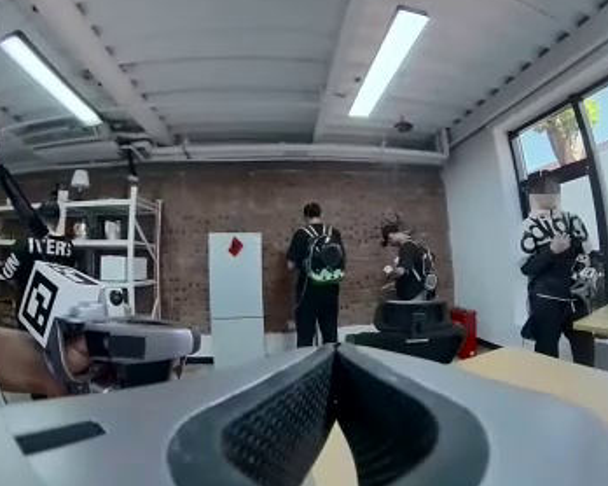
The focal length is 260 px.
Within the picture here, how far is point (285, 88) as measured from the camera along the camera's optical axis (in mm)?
2385

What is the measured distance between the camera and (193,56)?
6.163 feet

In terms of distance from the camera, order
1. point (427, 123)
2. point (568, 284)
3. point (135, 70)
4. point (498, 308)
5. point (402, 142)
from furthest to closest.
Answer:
point (402, 142), point (427, 123), point (498, 308), point (135, 70), point (568, 284)

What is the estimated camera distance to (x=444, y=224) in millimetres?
3435

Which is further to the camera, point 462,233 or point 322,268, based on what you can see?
point 462,233

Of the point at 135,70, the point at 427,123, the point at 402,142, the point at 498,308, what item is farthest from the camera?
the point at 402,142

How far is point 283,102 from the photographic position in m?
2.47

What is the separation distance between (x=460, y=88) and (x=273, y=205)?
256.0 cm

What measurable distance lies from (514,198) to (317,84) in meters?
2.50

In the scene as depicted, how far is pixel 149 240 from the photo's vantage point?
122.86 inches

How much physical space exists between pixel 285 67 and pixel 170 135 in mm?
1930

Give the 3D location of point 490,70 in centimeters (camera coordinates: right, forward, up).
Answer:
(174.5, 182.5, 163.5)

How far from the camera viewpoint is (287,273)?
3253mm

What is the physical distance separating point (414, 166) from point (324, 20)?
2518 millimetres

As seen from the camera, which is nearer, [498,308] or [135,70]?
[135,70]

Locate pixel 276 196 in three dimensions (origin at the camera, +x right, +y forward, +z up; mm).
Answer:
(-350, 3316, 582)

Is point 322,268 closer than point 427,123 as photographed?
Yes

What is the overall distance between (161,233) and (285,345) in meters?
2.06

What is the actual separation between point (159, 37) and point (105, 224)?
2.09 metres

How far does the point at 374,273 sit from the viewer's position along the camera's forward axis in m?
3.34

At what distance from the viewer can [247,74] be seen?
2.15m

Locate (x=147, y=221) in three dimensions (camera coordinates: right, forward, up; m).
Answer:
(-1.976, 3.136, 0.246)

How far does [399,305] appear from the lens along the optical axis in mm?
1041
